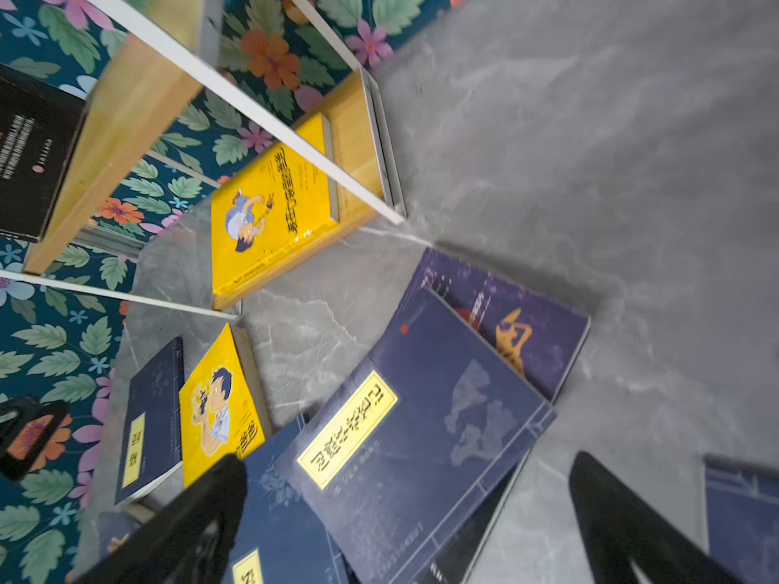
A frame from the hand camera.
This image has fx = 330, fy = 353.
Which direction, right or left as seen in the image, should the yellow book @ (273, 208) be nudged to get it closer to the navy book @ (432, 418)?
=> Right.
A curtain drawn across the picture starting from the right side would cover which first, the yellow book @ (273, 208) or the black-spined book @ (20, 151)?
=> The yellow book.
Of the navy book @ (432, 418) or the black-spined book @ (20, 151), which one would someone be wrong to call the one on the right in this photo?
=> The black-spined book.
Suppose you tipped the photo onto its side so its top edge faced right. Which of the yellow book @ (273, 208) or the navy book @ (432, 418) would sit nearer the left edge?
=> The navy book.
When painting this scene from back to front, would the yellow book @ (273, 208) be painted after the navy book @ (432, 418)?
=> No.
